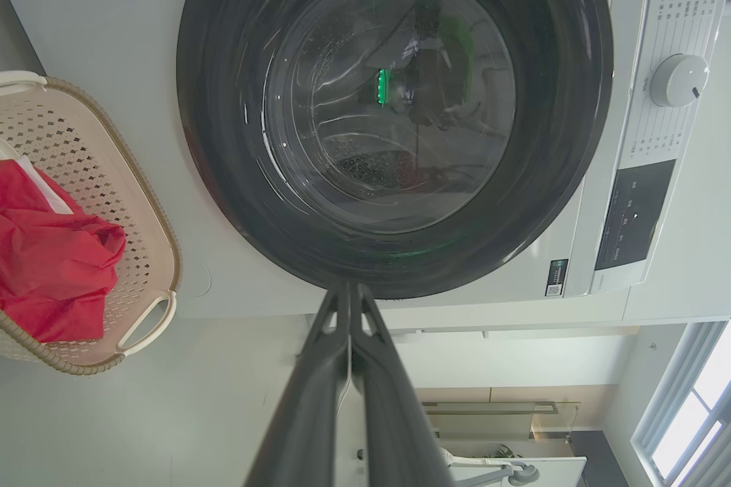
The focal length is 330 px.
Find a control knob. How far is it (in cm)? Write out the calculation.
Position in the image: (678, 80)
Edge pixels: (676, 108), (680, 54)
Apparent span = √((680 - 676)² + (108 - 54)²) = 54 px
Physical span ≈ 5.4 cm
Distance from the camera = focal length · physical span / apparent span = 330 · 5.4 / 54 = 33.0 cm
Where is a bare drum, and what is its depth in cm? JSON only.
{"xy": [388, 121], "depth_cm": 41.8}
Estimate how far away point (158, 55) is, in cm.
35.3
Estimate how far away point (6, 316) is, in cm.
27.0
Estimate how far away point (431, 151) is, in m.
0.42
